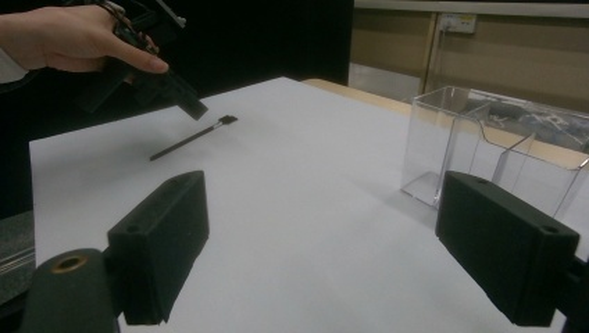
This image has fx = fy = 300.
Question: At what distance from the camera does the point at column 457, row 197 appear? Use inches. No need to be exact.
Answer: Approximately 4 in.

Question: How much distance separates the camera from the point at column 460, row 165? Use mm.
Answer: About 256 mm.

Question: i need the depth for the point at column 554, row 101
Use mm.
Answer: It's 1291 mm away.

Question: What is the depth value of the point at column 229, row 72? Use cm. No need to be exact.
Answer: Its depth is about 142 cm.

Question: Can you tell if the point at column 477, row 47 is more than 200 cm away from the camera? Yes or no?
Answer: no

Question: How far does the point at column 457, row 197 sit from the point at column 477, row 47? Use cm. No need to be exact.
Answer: They're about 167 cm apart.

